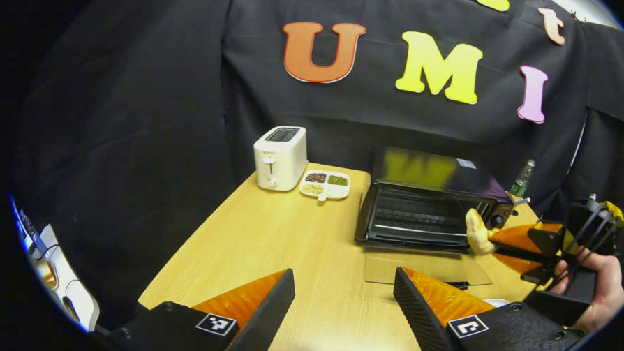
Q: Estimate the camera's range to the spot at <263, 215>. Answer in centimetres. Leave out the unit.
A: 55.9
Q: I want to know how far the spot at <398, 248> is from the spot at <263, 215>. Answer in centimetres. Leave out the unit.
A: 34.2
Q: Estimate the real-world distance between the spot at <330, 258> and the spot at <436, 30>. Answer in centimetres. Leave out the unit.
A: 93.4
Q: Which is the closer of the two, the spot at <490, 115> or the spot at <330, 258>?
A: spot at <330, 258>
Q: Check whether the distance from the camera to the spot at <398, 248> is below 30 centimeters.
A: No.
Q: Depth of the spot at <436, 30> from the viewer? Answer in centimetres. Leave out the unit.
A: 57.3
Q: Is the spot at <178, 113> less than 40 centimeters away from where the picture was taken?
A: No.
